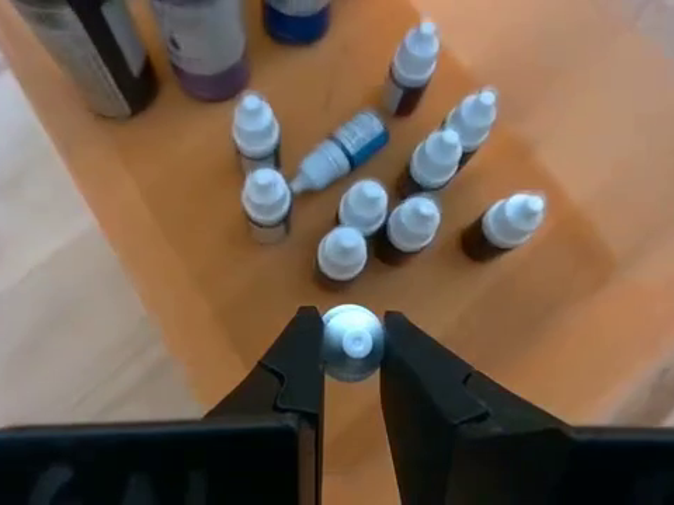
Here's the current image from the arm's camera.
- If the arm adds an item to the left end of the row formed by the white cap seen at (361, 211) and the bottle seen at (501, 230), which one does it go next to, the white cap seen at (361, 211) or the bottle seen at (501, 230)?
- the white cap
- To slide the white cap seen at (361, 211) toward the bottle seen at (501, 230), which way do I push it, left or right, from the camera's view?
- right
